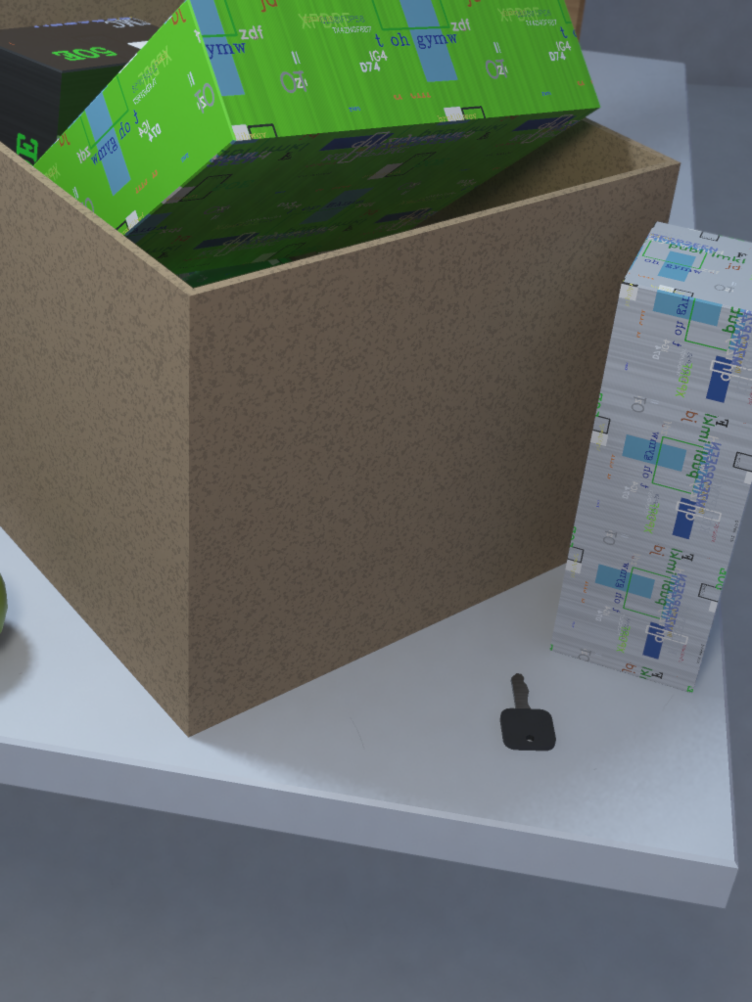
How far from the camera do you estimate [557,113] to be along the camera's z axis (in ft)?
2.116

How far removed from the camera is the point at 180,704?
63.6 cm

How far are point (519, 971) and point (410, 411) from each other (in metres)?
1.098

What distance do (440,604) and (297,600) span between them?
0.098m

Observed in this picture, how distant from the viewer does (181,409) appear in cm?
54.6

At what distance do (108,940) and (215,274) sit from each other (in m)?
1.028

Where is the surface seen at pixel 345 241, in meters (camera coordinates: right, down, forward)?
(-0.016, -0.136, 0.754)

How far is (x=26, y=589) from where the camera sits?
71.5 cm

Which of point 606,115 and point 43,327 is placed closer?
point 43,327

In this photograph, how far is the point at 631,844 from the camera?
61.1cm

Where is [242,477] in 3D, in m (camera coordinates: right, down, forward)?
(-0.054, -0.010, 0.578)

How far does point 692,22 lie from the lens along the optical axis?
3.875 metres

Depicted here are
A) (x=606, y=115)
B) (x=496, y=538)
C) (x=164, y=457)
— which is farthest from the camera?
(x=606, y=115)

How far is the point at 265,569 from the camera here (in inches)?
24.27

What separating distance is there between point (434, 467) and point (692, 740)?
174 mm

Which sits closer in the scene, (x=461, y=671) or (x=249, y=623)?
(x=249, y=623)

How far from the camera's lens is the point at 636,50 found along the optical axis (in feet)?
12.835
